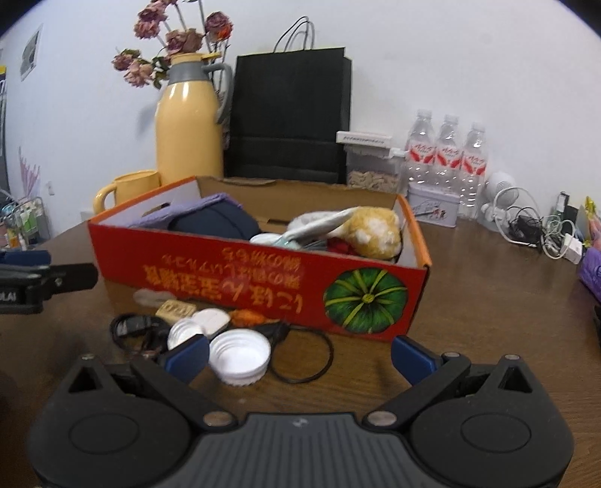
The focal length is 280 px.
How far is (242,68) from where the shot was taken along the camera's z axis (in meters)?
0.491

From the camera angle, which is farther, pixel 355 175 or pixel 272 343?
pixel 355 175

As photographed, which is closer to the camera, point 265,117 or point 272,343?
point 272,343

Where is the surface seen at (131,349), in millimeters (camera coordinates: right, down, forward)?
(-129, 60, 179)

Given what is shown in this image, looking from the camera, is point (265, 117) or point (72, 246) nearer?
point (72, 246)

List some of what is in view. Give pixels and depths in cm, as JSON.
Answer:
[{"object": "red cardboard box", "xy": [263, 274], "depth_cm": 20.3}, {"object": "seed jar", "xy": [372, 165], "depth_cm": 49.1}, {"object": "orange scrap", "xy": [250, 317], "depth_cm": 21.8}, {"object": "tin", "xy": [432, 207], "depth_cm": 47.8}, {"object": "plush toy", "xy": [372, 229], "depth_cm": 26.0}, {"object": "dark pouch", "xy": [214, 223], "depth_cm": 28.8}]

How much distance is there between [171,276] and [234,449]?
213 millimetres

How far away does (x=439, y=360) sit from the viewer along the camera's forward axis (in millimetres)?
96

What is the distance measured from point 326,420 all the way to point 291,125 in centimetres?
56.8

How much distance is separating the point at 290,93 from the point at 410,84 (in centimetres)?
27.3

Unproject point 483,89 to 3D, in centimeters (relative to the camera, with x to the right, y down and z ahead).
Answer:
(41.3, -41.1, 43.0)

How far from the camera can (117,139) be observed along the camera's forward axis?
79.0 cm

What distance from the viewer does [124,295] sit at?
244 millimetres

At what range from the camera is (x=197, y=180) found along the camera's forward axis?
1.393ft

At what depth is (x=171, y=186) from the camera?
0.369 m

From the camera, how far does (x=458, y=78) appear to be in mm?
442

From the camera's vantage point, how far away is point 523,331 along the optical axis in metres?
0.218

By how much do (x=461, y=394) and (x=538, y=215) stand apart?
630mm
